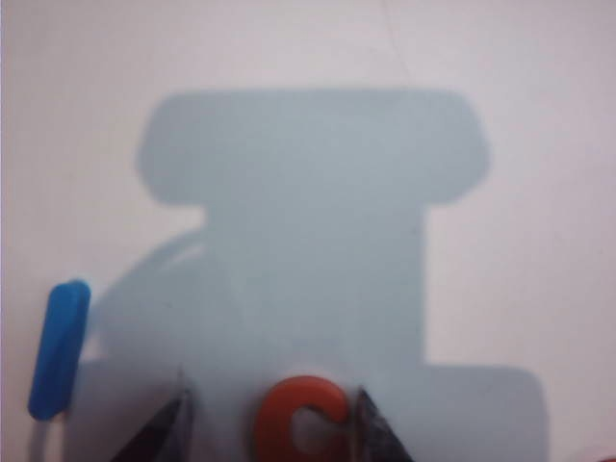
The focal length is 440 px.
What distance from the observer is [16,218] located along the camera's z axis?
0.103 metres

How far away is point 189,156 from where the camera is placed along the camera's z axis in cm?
10.2

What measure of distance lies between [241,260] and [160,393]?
0.117ft

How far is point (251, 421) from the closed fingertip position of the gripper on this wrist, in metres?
0.009

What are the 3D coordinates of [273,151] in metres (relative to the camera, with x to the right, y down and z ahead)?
(-0.009, -0.018, 0.101)

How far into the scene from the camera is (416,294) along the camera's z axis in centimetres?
9.9

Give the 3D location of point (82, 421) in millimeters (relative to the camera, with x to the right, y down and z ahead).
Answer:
(-53, 44, 101)

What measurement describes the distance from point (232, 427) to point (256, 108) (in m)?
0.073

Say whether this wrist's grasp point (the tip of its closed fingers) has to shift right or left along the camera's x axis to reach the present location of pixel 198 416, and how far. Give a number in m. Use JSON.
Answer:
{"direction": "left", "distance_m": 0.017}

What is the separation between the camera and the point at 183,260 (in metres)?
0.101

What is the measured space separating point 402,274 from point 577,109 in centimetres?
5.4

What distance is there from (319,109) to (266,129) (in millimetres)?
13

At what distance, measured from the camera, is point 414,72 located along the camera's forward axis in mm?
100

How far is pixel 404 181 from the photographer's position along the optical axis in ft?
0.327

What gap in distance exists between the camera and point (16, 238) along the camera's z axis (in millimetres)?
103

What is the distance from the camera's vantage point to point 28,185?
10.3cm

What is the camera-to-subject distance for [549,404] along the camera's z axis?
0.097 meters

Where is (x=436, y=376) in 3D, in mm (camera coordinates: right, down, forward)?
(28, 33, 99)

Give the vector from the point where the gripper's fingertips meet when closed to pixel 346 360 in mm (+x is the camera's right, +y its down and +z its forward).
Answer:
(16, -7, 4)

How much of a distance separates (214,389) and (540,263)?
3.11 inches

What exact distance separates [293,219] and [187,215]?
2.5cm
